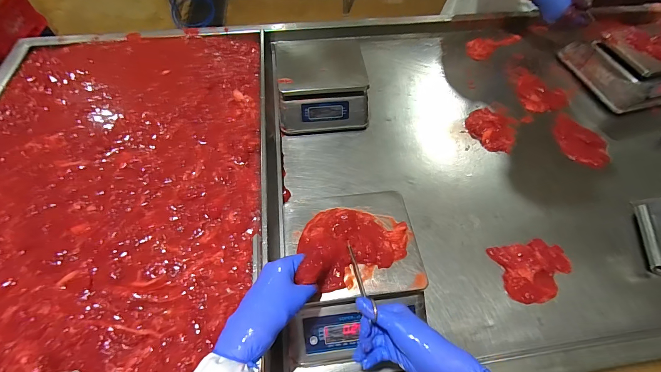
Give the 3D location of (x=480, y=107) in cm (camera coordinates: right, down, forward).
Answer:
(44.1, -23.1, 89.8)

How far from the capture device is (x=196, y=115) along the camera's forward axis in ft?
2.574

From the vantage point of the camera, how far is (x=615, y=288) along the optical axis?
60.4 centimetres

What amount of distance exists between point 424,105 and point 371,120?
0.179 meters

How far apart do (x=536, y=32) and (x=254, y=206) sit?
3.700 feet

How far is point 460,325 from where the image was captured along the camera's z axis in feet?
1.824

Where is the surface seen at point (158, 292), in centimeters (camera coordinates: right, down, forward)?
(-31.9, 19.7, 56.5)

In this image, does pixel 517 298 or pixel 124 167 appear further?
pixel 124 167

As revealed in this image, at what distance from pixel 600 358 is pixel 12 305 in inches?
39.61

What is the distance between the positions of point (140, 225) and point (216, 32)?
2.177 ft

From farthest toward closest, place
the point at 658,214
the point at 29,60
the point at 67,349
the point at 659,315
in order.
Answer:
1. the point at 29,60
2. the point at 658,214
3. the point at 659,315
4. the point at 67,349

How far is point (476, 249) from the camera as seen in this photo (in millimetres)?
643

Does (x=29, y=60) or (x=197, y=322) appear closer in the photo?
(x=197, y=322)

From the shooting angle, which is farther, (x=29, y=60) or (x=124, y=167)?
(x=29, y=60)

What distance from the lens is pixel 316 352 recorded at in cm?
49.0

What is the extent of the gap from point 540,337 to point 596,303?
151 mm

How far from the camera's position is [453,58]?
976 mm

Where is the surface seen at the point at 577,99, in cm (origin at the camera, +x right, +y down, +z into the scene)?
(74.0, -25.9, 91.4)

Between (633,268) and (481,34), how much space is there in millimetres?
820

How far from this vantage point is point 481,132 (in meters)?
0.813

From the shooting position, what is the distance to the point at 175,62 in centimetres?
88.6

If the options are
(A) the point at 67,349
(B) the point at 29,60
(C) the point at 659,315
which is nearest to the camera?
(A) the point at 67,349

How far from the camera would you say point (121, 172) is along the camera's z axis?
2.247 ft
